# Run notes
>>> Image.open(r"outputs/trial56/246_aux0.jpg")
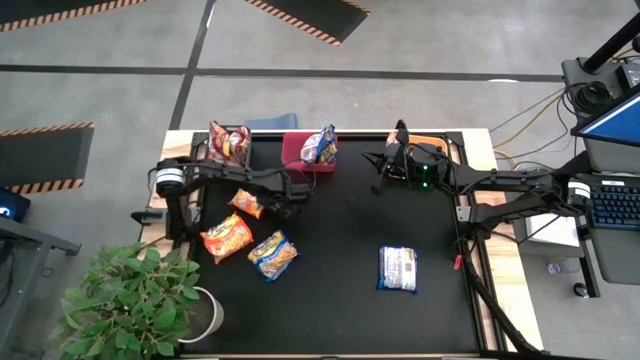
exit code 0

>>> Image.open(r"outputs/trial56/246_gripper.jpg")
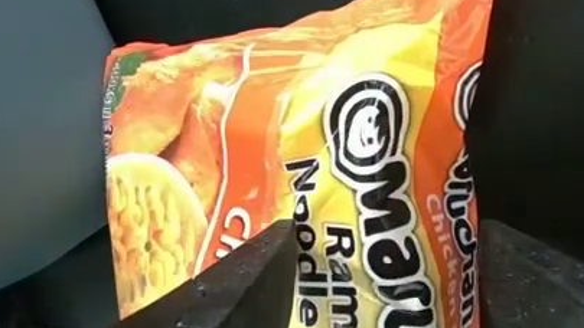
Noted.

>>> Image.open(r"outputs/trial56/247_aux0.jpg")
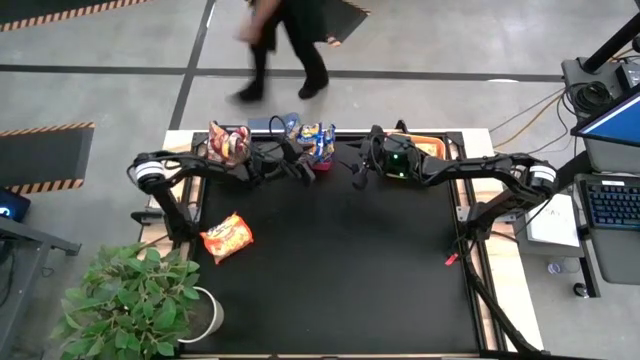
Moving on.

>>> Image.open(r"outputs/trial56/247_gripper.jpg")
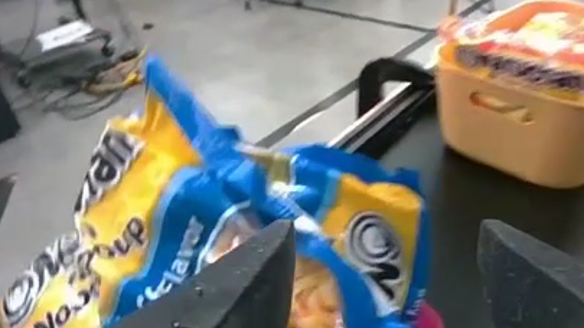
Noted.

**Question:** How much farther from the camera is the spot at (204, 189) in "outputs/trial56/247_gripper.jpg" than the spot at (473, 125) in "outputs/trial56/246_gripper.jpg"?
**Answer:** 2.6 centimetres

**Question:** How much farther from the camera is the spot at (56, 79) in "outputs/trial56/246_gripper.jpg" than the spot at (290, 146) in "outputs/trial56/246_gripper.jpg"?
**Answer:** about 5.4 centimetres

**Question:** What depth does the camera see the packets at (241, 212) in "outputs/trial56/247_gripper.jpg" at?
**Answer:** about 13.5 centimetres

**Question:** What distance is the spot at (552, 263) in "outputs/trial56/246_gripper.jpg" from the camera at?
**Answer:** about 7.6 centimetres

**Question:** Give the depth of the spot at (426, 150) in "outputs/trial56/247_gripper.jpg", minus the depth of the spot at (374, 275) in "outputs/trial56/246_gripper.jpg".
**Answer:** 28.4 centimetres

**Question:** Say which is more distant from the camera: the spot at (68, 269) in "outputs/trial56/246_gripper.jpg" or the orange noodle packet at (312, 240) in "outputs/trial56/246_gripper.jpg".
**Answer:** the spot at (68, 269) in "outputs/trial56/246_gripper.jpg"

